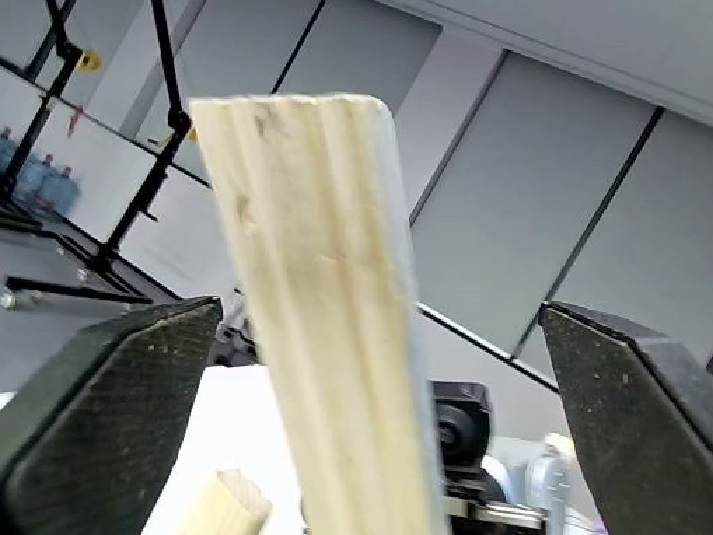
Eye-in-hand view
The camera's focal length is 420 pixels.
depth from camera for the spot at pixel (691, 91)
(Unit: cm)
I'd say 204.7cm.
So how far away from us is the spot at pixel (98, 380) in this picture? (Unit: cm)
It's about 6.4cm away.
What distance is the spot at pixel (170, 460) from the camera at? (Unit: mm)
Looks like 85mm.
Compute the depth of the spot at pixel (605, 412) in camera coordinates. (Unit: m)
I'd estimate 0.071m.
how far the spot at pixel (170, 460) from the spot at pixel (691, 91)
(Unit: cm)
It's about 277.6cm.
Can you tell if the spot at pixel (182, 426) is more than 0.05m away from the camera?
yes
